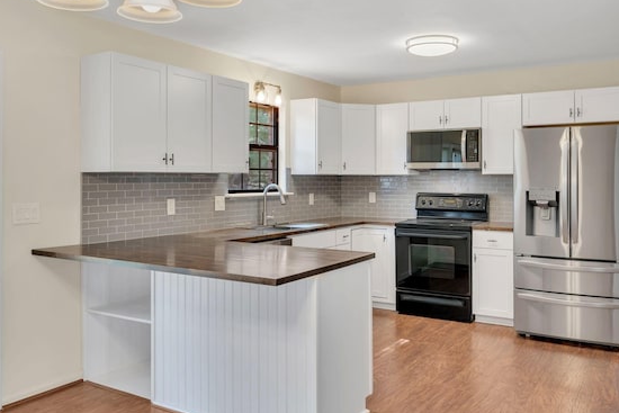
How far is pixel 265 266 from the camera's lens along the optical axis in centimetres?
248

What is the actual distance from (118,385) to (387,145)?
3413 mm

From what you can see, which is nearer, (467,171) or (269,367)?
(269,367)

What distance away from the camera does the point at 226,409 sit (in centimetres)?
279

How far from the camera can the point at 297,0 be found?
10.4 ft

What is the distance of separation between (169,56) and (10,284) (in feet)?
6.33

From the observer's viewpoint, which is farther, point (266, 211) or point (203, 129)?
point (266, 211)

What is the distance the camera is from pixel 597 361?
3.79 meters

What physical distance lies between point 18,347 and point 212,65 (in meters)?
2.49

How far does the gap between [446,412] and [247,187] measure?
8.77ft

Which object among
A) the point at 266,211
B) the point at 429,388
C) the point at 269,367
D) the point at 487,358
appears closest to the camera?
the point at 269,367

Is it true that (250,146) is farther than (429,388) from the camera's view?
Yes

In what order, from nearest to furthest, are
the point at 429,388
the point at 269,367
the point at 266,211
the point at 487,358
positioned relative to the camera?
the point at 269,367 → the point at 429,388 → the point at 487,358 → the point at 266,211

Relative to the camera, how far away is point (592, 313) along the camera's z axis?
13.5 feet

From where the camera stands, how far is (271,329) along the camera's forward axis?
103 inches

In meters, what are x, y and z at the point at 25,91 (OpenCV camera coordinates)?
(-1.63, -0.66, 3.11)

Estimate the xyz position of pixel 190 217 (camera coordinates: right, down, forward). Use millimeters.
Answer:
(-923, 87, 4201)

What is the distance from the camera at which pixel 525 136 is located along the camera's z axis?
14.1ft

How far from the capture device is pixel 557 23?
361 cm

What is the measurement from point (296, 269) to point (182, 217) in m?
1.98

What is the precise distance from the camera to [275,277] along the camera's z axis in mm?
2191

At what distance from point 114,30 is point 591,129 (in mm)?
3517

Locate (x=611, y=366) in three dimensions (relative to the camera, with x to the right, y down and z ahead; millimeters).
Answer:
(2090, 1105, 3694)
